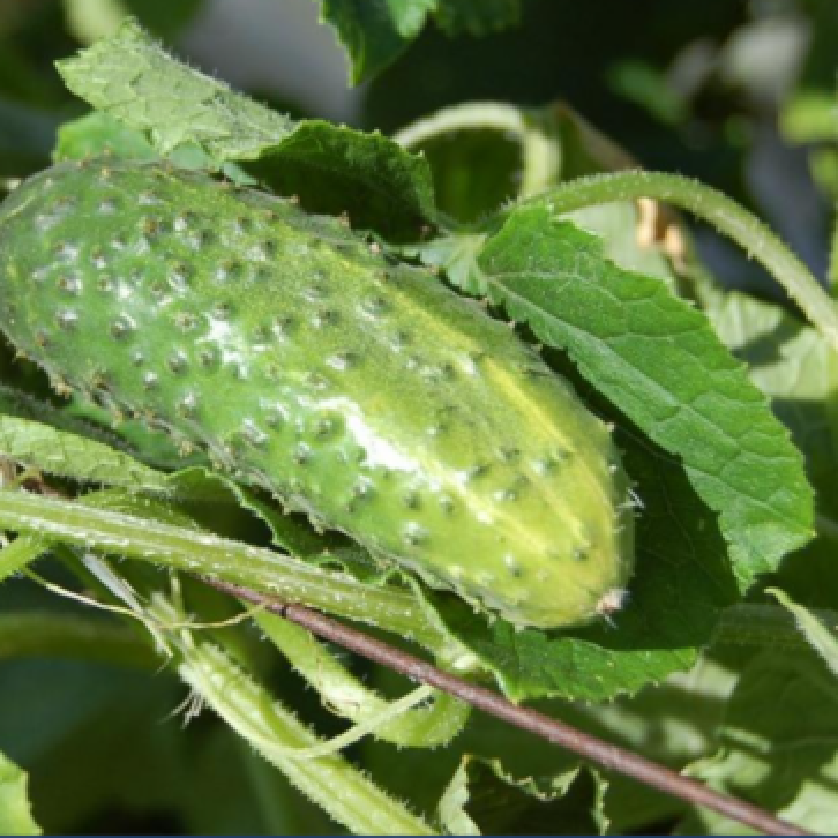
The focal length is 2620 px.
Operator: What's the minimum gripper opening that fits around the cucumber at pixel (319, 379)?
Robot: 0.038 m.
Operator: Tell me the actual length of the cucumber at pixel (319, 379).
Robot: 0.105 m.
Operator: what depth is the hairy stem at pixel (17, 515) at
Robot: 0.389 m.
